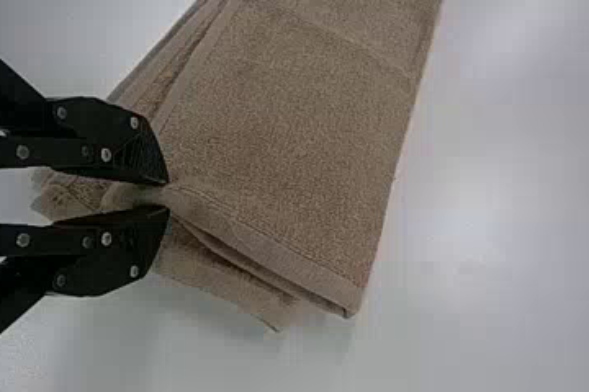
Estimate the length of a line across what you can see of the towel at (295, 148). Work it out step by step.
True span ≈ 19.3 cm
Edges: (112, 101), (394, 174)
Apparent span = sqrt((394 - 112)^2 + (174 - 101)^2) = 291 px
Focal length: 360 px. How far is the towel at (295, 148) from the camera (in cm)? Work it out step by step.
Distance from the camera = focal length * true span / apparent span = 360 * 19.3 / 291 = 23.9 cm
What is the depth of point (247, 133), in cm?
22.6
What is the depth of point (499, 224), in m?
0.294
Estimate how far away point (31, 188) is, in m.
0.200
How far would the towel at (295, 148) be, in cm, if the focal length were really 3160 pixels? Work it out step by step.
Distance from the camera = focal length * true span / apparent span = 3160 * 19.3 / 291 = 209.6 cm
